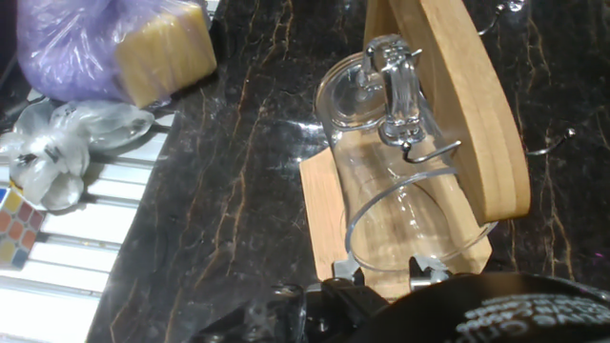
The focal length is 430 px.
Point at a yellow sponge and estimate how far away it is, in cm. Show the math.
Position in the image: (164, 53)
Opposite edges: (120, 78), (208, 32)
Apparent size = sqrt((208 - 120)**2 + (78 - 32)**2) = 99 px
True size ~ 10.1 cm
Distance = focal length * true size / apparent size = 430 * 10.1 / 99 = 43.9 cm
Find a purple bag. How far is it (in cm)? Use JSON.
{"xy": [71, 30], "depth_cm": 39.7}
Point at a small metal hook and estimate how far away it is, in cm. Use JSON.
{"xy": [570, 132], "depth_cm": 43.7}
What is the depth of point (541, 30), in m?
0.510
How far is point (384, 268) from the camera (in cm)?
36.3
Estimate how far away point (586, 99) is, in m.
0.457
